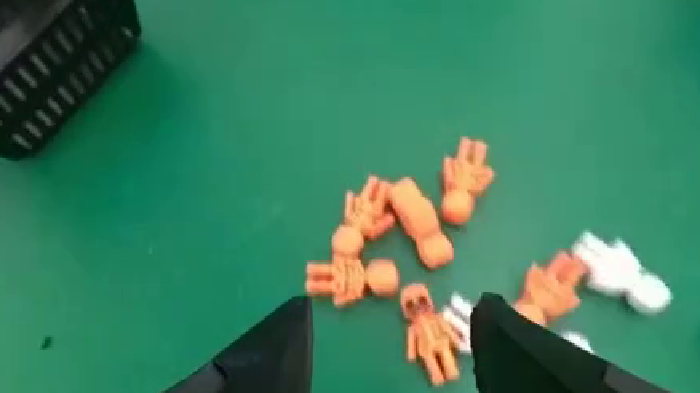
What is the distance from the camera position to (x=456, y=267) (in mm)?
203

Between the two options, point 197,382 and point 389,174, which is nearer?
point 197,382

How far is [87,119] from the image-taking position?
0.807ft

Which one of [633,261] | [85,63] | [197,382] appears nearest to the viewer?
[197,382]

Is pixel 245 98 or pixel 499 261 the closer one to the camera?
pixel 499 261

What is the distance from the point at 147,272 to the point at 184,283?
1.7 centimetres

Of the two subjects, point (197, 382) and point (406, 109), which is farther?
point (406, 109)

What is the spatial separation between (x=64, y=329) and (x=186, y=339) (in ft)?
0.168

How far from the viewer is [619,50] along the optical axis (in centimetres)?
24.0

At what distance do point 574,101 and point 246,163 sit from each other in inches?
5.74

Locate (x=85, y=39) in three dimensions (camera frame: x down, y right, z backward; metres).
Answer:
(-0.066, -0.112, -0.221)

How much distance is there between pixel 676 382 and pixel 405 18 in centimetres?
19.1

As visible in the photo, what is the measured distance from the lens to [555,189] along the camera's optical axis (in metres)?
0.214

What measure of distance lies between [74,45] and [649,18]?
25.5cm

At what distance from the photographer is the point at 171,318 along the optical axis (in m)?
0.202

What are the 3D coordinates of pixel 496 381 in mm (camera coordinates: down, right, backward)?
(32, 25, -89)

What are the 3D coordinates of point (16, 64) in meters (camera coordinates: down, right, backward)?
(-0.050, -0.126, -0.196)

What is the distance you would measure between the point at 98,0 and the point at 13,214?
0.329ft

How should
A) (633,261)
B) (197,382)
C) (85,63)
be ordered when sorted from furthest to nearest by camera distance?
(85,63) > (633,261) > (197,382)

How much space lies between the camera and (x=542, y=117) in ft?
0.750

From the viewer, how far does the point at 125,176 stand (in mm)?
232

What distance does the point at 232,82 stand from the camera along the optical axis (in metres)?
0.249

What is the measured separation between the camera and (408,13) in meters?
0.258
